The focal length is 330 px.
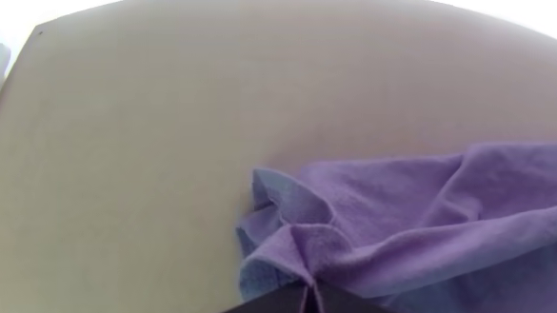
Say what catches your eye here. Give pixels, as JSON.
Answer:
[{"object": "t-shirt", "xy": [483, 185]}]

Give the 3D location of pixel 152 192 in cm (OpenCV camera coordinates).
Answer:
(-8.9, 2.3, 22.0)

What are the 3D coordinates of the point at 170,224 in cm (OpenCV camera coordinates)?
(-7.3, 4.4, 20.9)

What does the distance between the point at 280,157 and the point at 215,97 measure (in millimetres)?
78

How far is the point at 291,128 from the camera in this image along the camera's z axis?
0.252 meters

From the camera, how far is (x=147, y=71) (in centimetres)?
28.1

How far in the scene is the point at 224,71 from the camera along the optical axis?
28.2 centimetres

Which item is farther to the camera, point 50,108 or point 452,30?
point 452,30

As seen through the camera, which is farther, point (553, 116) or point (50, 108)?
point (553, 116)

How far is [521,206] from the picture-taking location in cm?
20.8

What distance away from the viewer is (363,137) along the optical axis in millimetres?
252

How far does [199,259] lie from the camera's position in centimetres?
19.8

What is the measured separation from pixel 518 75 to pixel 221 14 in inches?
14.14

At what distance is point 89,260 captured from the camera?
0.631ft

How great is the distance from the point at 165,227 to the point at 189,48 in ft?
0.581

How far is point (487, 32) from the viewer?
1.195ft

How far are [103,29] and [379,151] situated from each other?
0.324 m

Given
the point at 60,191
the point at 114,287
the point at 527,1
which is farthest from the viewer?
the point at 527,1
